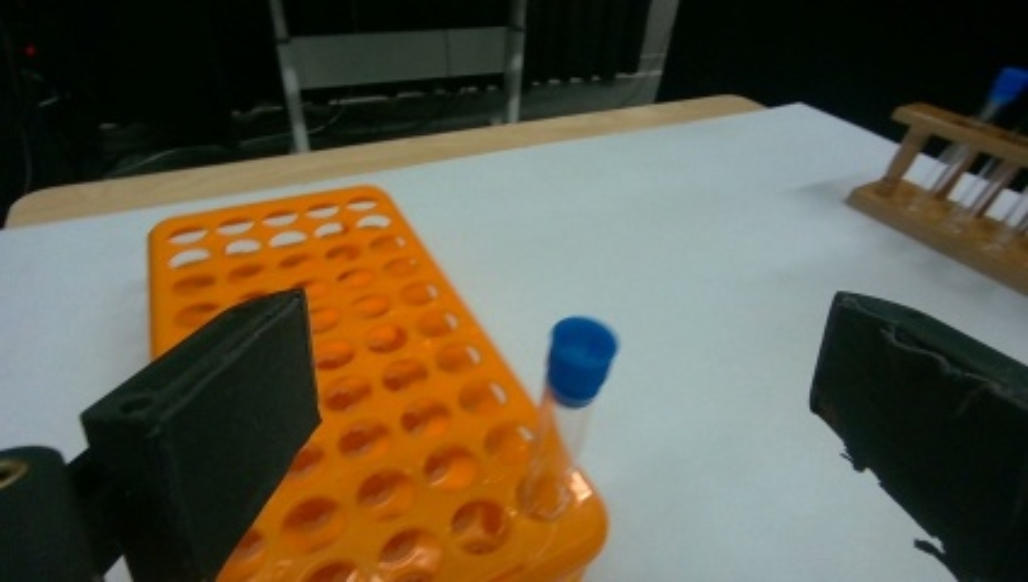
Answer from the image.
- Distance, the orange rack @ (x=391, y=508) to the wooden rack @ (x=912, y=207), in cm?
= 47.0
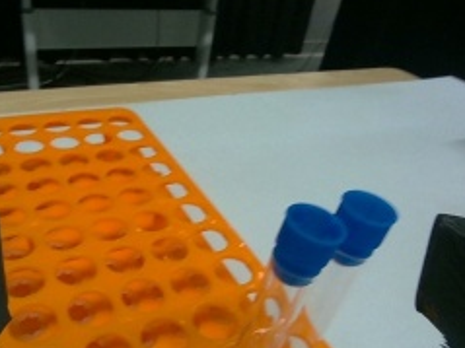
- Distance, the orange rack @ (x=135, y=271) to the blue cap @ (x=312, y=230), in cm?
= 9.7
